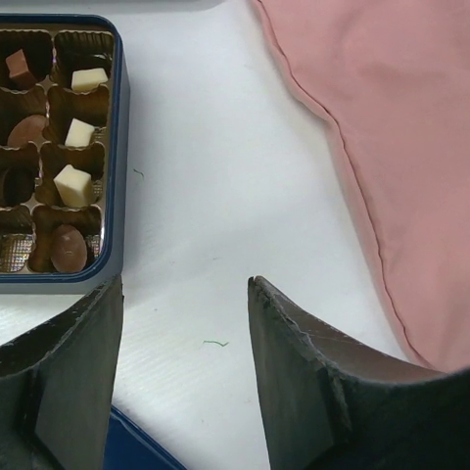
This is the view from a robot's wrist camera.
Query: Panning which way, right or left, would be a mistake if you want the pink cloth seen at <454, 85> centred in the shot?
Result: left
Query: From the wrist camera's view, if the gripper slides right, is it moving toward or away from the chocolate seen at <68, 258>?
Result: away from
